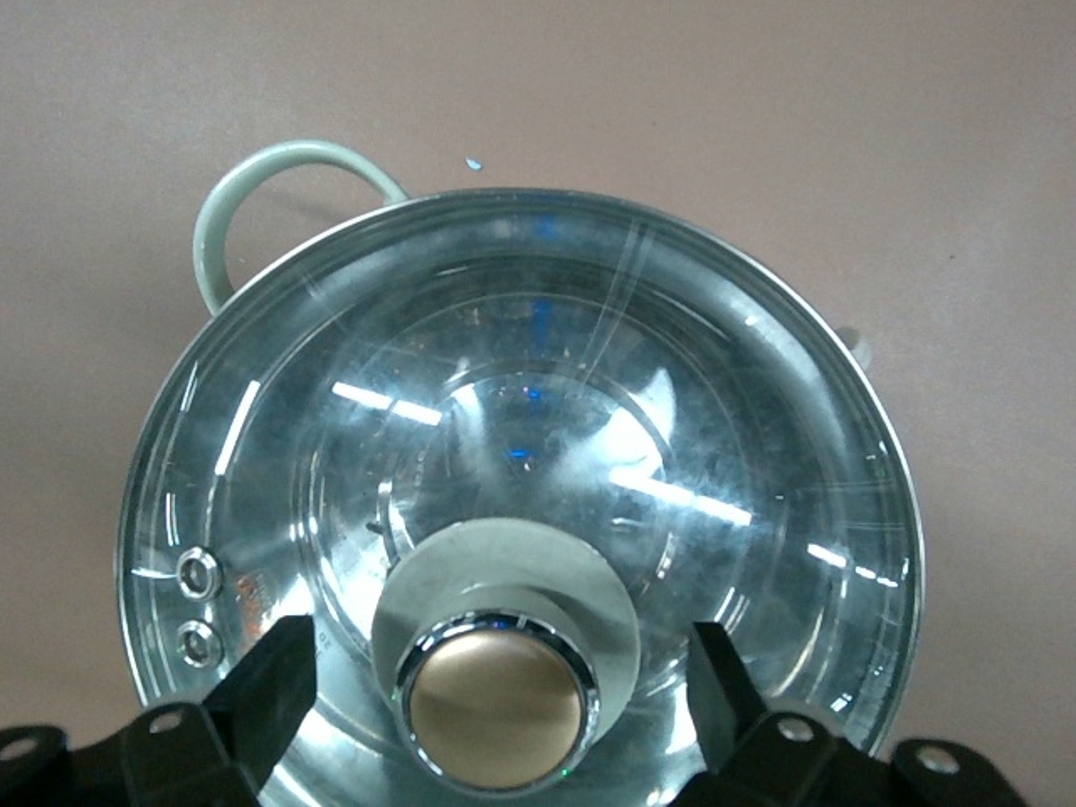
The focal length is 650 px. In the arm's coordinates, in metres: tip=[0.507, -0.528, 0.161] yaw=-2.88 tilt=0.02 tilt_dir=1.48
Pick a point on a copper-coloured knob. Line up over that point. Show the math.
Copper-coloured knob: at (500, 703)
Going straight down, the gripper lands at: (502, 657)
Error right in the picture ~ 0.001 m
Error up in the picture ~ 0.004 m
Picture right, in the arm's axes = (cos(yaw), sin(yaw)) = (cos(-2.88), sin(-2.88)) = (-0.966, -0.259)
Picture up, in the arm's axes = (-sin(yaw), cos(yaw)) = (0.259, -0.966)
Move = error right * picture right + error up * picture up = 0.001 * (-0.966, -0.259) + 0.004 * (0.259, -0.966) = (0.000, -0.004) m
Goal = tip + move = (0.507, -0.528) + (0.000, -0.004) = (0.507, -0.532) m
Length of the move = sqrt(0.000**2 + (-0.004)**2) = 0.004 m
Lined up to begin with (within 0.02 m)? 0.004 < 0.02, so yes
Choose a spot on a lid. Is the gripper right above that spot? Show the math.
Lid: at (505, 404)
Going straight down, the gripper lands at: (502, 657)
Error right in the picture ~ 0.000 m
Error up in the picture ~ 0.060 m
Picture right, in the arm's axes = (cos(yaw), sin(yaw)) = (cos(-2.88), sin(-2.88)) = (-0.966, -0.259)
Picture up, in the arm's axes = (-sin(yaw), cos(yaw)) = (0.259, -0.966)
Move = error right * picture right + error up * picture up = 0.000 * (-0.966, -0.259) + 0.060 * (0.259, -0.966) = (0.016, -0.058) m
Goal = tip + move = (0.507, -0.528) + (0.016, -0.058) = (0.523, -0.586) m
Length of the move = sqrt(0.016**2 + (-0.058)**2) = 0.060 m
Lined up (within 0.02 m)? 0.060 >= 0.02, so no
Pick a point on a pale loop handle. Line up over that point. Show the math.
Pale loop handle: at (249, 174)
Going straight down, the gripper lands at: (502, 657)
Error right in the picture ~ -0.075 m
Error up in the picture ~ 0.131 m
Picture right, in the arm's axes = (cos(yaw), sin(yaw)) = (cos(-2.88), sin(-2.88)) = (-0.966, -0.259)
Picture up, in the arm's axes = (-sin(yaw), cos(yaw)) = (0.259, -0.966)
Move = error right * picture right + error up * picture up = -0.075 * (-0.966, -0.259) + 0.131 * (0.259, -0.966) = (0.106, -0.107) m
Goal = tip + move = (0.507, -0.528) + (0.106, -0.107) = (0.613, -0.635) m
Length of the move = sqrt(0.106**2 + (-0.107)**2) = 0.151 m
Lined up to begin with (within 0.02 m)? 0.151 >= 0.02, so no
